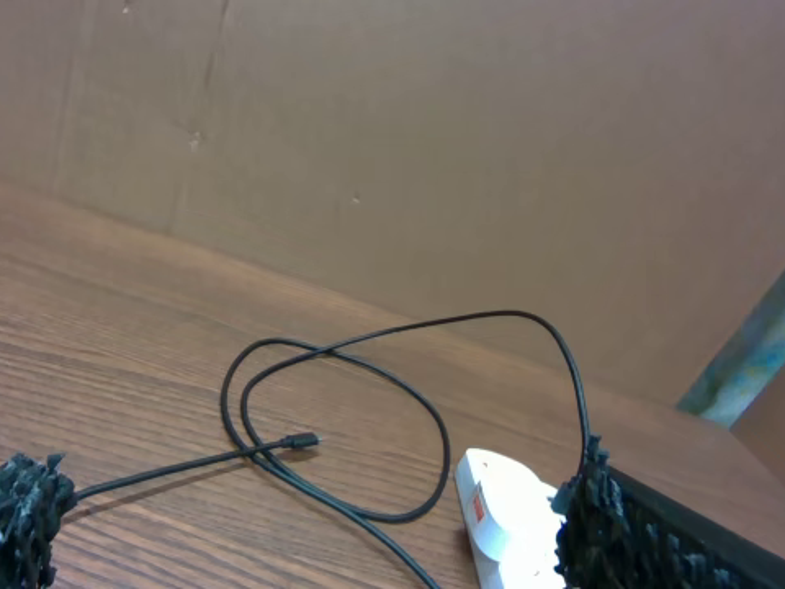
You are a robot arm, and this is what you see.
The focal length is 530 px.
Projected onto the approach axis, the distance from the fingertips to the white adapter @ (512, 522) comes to 15.4 centimeters.
